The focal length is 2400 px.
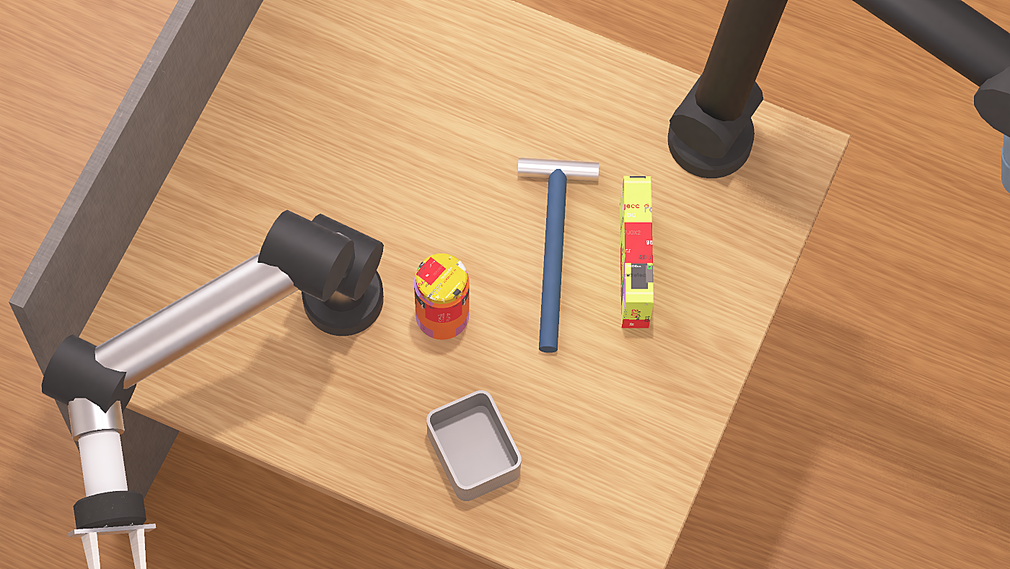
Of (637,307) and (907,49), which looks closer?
(637,307)

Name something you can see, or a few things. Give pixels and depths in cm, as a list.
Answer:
- hammer (554, 234): 323.7 cm
- jar (441, 296): 307.7 cm

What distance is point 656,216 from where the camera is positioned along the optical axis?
3277 millimetres

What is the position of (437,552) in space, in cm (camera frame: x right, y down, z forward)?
(-10.8, 42.6, 383.3)

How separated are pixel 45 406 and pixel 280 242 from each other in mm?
1158

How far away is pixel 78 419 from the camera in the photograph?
2.919m

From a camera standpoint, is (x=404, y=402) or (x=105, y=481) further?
(x=404, y=402)

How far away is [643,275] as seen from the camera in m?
3.143

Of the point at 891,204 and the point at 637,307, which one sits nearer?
the point at 637,307

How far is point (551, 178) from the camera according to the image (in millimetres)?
3272

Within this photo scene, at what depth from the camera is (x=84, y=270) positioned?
3107 millimetres

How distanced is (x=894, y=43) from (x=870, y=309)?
503 mm

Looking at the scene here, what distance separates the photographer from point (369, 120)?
332.5cm

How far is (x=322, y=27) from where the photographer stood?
3.379 metres

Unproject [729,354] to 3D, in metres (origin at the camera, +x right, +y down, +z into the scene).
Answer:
(0.298, 0.094, 3.202)

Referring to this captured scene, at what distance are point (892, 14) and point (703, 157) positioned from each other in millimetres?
601

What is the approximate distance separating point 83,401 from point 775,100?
163.5 centimetres

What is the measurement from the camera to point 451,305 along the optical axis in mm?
3093
